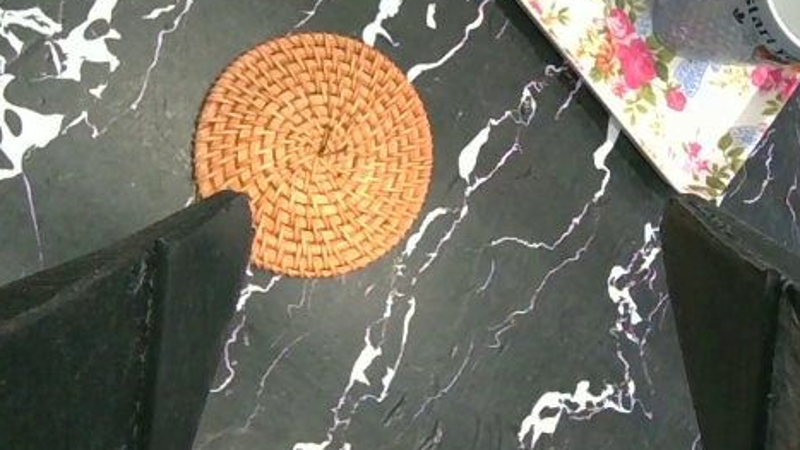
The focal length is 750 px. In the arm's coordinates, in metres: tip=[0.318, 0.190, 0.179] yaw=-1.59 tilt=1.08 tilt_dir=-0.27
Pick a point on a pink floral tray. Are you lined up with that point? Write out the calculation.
Pink floral tray: at (692, 108)
Where the gripper would land, going straight down: (289, 222)
Offset right in the image ≈ 0.209 m
Offset up in the image ≈ 0.061 m
Image right, in the arm's axes = (cos(yaw), sin(yaw)) = (cos(-1.59), sin(-1.59)) = (-0.019, -1.000)
Image up, in the arm's axes = (-sin(yaw), cos(yaw)) = (1.000, -0.019)
Move = offset right × image right + offset up × image up = 0.209 × (-0.019, -1.000) + 0.061 × (1.000, -0.019) = (0.057, -0.210) m
Goal = tip + move = (0.318, 0.190) + (0.057, -0.210) = (0.375, -0.020) m
Length of the move = √(0.057² + (-0.210)²) = 0.218 m
Lined up (within 0.02 m)? 0.218 ≥ 0.02, so no
